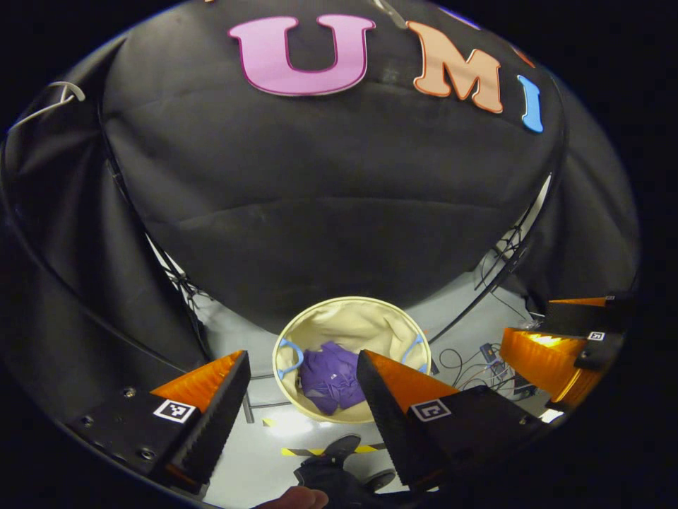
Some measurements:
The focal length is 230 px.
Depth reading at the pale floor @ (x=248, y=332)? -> 97.2 cm
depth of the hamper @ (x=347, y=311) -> 60.0 cm
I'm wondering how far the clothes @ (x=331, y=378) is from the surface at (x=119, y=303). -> 75.2 cm
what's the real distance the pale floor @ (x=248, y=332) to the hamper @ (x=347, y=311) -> 64.2 cm
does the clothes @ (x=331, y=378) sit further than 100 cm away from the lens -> No
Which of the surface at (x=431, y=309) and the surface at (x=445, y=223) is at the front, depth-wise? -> The surface at (x=445, y=223)
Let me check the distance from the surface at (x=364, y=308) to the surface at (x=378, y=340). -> 19.2 cm
